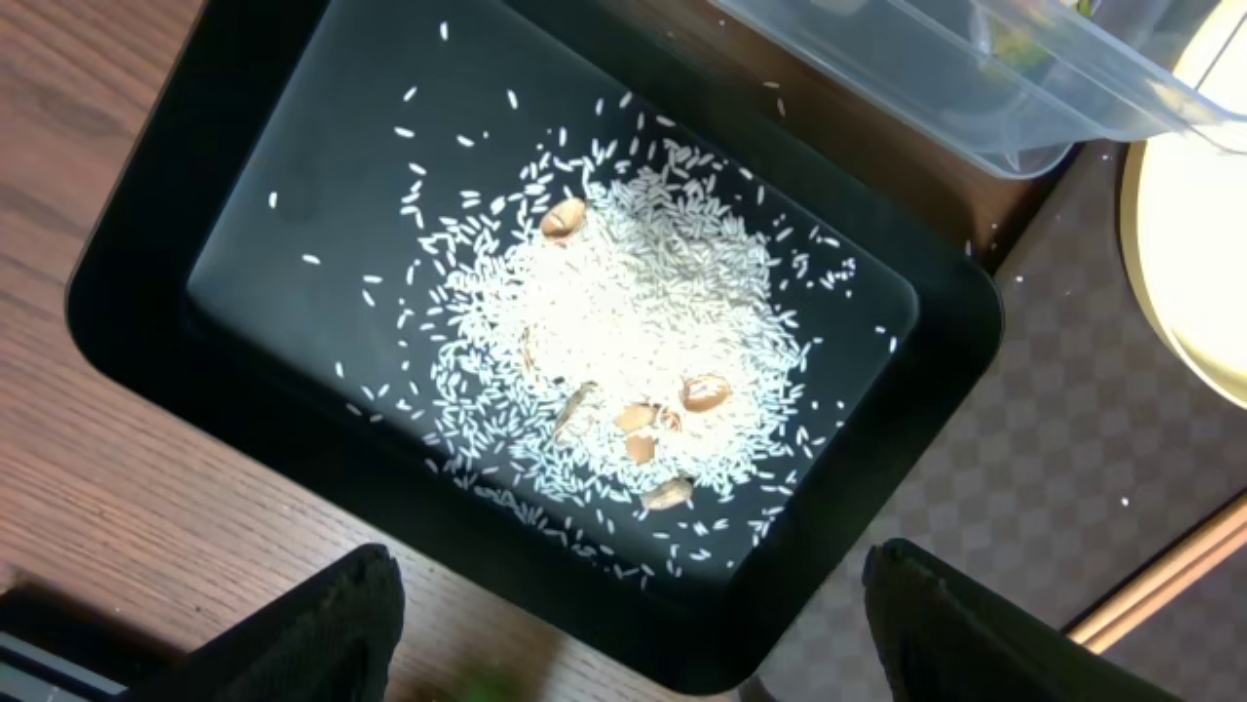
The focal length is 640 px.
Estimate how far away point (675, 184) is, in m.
0.235
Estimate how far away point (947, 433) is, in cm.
25.7
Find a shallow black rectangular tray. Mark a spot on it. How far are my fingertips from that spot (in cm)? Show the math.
Where the fingertips would meet: pixel (622, 577), depth ≈ 9.5 cm
Shallow black rectangular tray: pixel (180, 322), depth ≈ 24.1 cm
Ahead = object depth - fingertip depth = 24.1 - 9.5 = 14.6 cm
Right of the fingertips ≈ -17.1 cm
Down from the fingertips ≈ -4.5 cm
Straight-line distance = √(ahead² + right² + down²) = √(14.6² + (-17.1)² + (-4.5)²) = 22.9 cm
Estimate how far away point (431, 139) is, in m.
0.231
